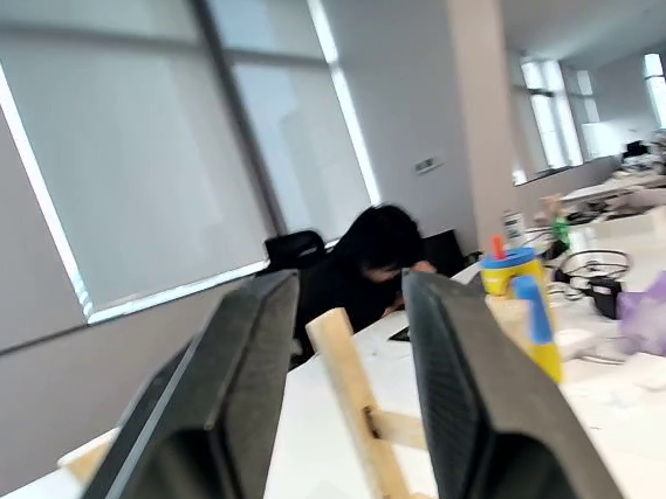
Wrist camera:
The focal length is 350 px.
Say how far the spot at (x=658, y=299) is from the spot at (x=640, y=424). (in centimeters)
22.1
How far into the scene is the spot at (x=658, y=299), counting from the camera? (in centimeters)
51.9
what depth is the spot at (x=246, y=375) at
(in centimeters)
6.2
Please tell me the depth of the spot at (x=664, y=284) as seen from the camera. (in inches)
21.2
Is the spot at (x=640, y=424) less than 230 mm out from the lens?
No
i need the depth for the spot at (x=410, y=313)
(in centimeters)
8.7
